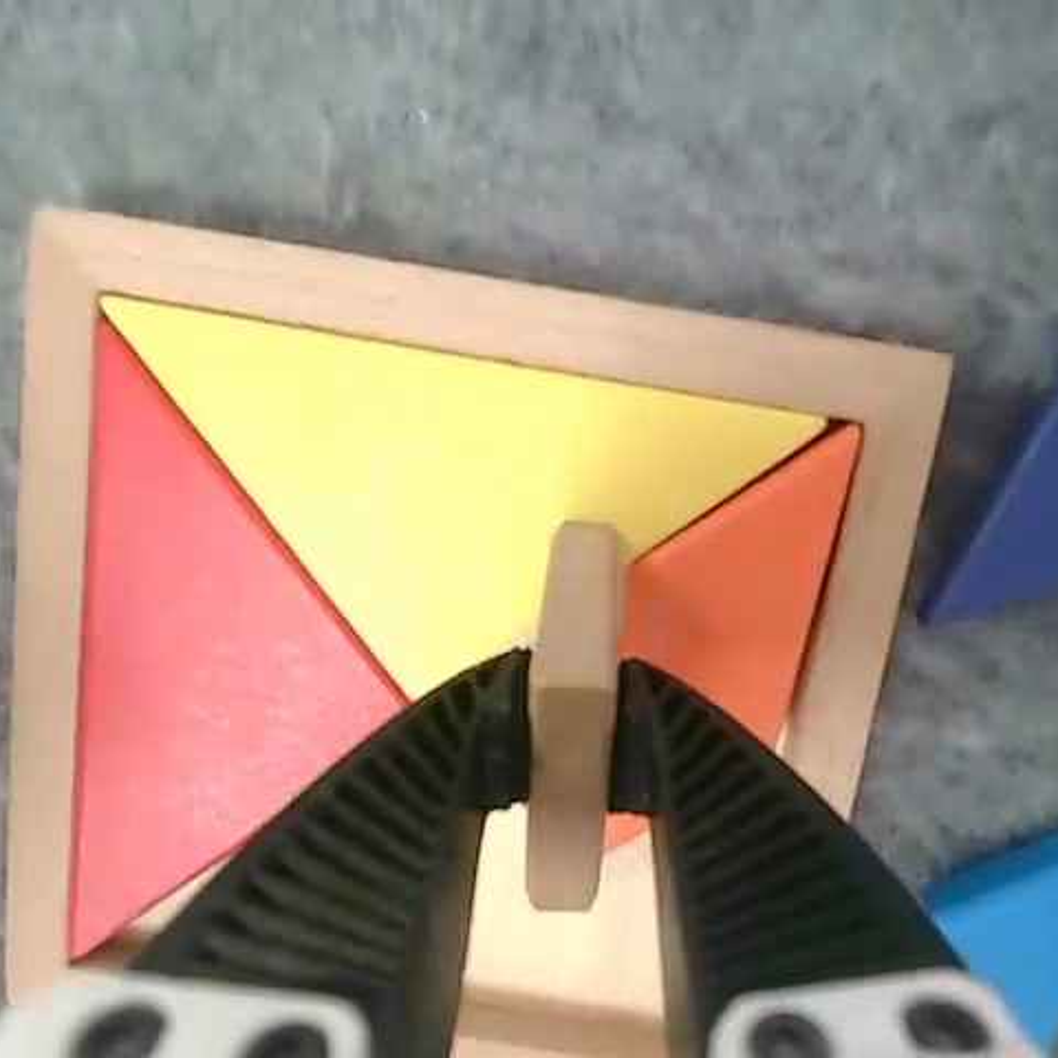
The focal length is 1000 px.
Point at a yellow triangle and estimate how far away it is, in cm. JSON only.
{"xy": [419, 474], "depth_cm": 13.7}
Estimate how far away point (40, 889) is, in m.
0.154
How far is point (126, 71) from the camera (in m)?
0.139
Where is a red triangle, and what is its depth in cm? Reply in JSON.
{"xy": [228, 684], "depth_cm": 14.5}
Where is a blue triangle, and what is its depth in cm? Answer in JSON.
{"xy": [1026, 915], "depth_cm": 14.5}
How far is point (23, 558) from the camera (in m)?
0.145
